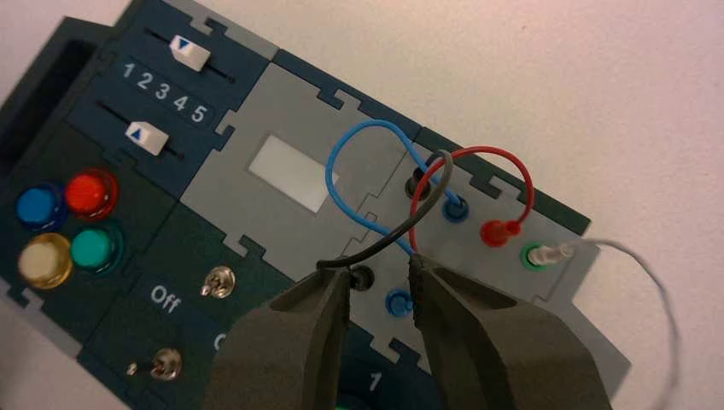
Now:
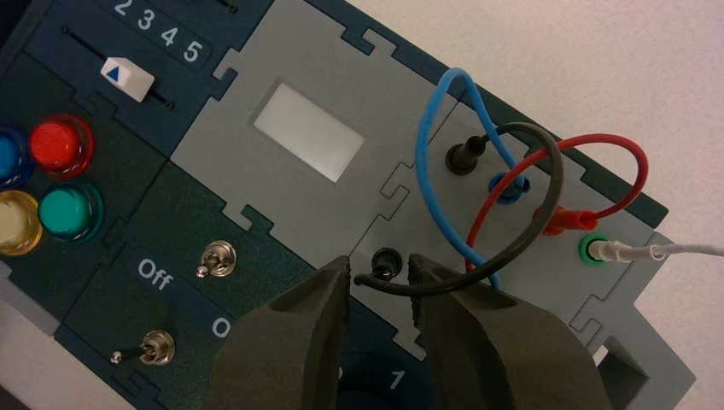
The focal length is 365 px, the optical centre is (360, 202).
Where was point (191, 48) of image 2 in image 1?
[198, 111]
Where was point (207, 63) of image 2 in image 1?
[210, 122]
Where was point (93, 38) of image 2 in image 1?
[120, 107]
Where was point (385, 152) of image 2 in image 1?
[356, 186]
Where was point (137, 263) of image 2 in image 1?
[151, 290]
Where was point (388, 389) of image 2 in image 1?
[367, 391]
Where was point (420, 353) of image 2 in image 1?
[394, 356]
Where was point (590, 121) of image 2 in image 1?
[540, 154]
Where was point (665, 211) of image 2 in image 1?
[585, 219]
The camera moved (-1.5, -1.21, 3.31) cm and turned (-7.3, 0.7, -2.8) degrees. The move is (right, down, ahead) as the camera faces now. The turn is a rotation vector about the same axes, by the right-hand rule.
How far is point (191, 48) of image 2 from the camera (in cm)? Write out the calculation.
Same point in image 1: (198, 111)
Lens distortion: small
Without the rotation = (198, 111) rotated by (7.3, -0.7, 2.8) degrees = (192, 51)
Disparity in y = 51 − 48 = 3 px, too small to triangulate
Estimated depth ≈ 17.6 cm
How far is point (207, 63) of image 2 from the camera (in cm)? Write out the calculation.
Same point in image 1: (210, 122)
Lens distortion: small
Without the rotation = (210, 122) rotated by (7.3, -0.7, 2.8) degrees = (204, 63)
Disparity in x = 204 − 207 = -3 px, too small to triangulate
Estimated depth ≈ 17.5 cm
